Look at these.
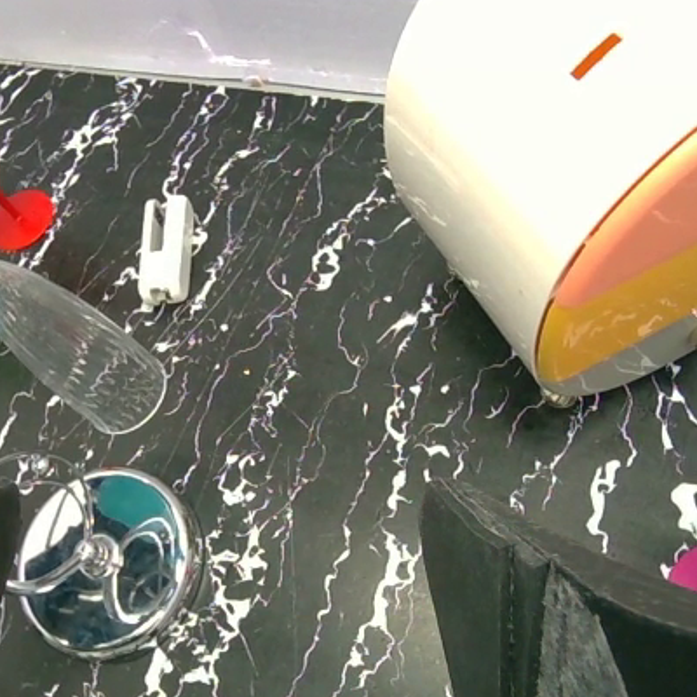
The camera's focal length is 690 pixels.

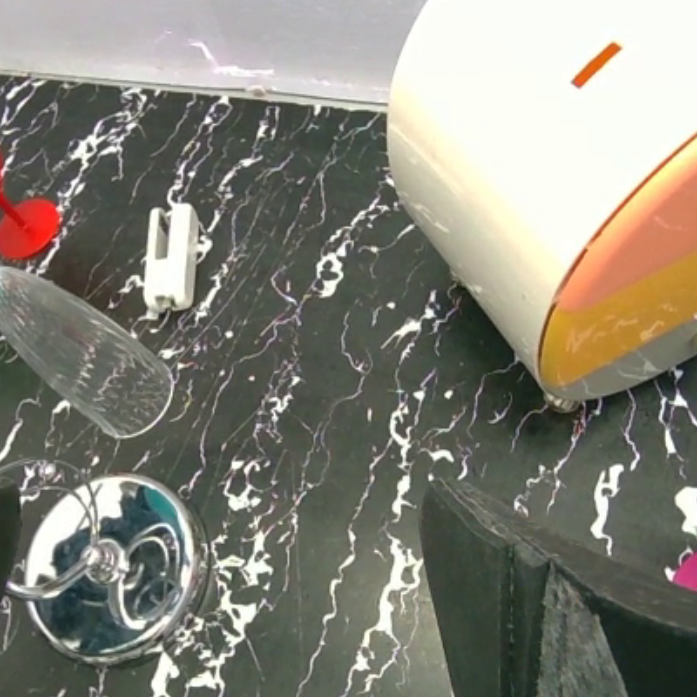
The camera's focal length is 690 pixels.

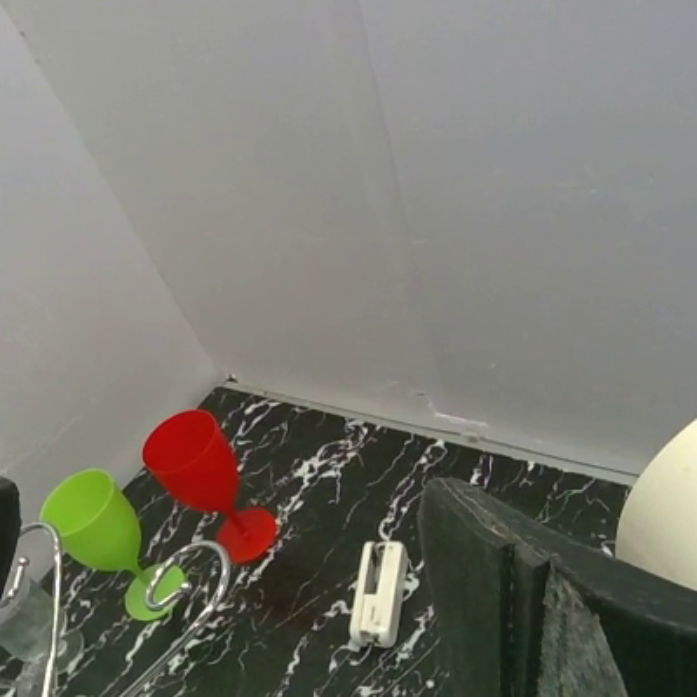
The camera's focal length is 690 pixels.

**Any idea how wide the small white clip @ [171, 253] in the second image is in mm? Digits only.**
46

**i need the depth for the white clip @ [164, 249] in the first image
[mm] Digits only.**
590

